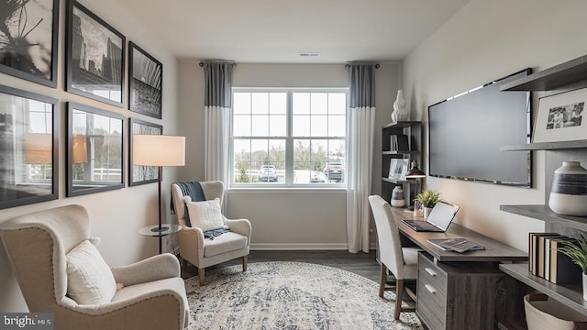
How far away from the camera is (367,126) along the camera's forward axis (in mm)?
3881

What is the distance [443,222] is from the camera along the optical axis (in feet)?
7.78

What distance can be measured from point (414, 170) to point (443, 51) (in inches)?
48.5

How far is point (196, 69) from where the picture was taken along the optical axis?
3.98m

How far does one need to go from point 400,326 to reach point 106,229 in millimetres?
2493

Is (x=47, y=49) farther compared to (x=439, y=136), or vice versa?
(x=439, y=136)

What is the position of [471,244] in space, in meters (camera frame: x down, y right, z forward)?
(0.54, 1.21, 1.92)

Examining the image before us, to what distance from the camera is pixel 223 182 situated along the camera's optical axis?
12.5 ft

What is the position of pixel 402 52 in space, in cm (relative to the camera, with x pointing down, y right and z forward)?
(-145, 140, 364)

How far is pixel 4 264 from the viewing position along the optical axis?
4.84ft

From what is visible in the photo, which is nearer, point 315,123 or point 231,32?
point 231,32

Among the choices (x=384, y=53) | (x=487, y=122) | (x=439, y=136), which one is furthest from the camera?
(x=384, y=53)

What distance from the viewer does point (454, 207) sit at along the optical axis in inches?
91.0

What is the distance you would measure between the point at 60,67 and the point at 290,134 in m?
2.73

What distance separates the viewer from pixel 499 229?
2.09 metres

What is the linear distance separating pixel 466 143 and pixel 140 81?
3173 mm

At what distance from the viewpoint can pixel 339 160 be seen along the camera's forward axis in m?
4.16

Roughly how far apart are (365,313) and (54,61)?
2.90 meters

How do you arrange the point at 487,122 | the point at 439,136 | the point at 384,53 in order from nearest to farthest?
the point at 487,122, the point at 439,136, the point at 384,53

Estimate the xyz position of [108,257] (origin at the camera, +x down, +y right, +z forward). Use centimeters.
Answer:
(78, -156, 238)

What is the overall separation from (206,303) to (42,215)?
4.85 feet

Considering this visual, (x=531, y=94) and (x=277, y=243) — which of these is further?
(x=277, y=243)

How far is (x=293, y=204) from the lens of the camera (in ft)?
13.3
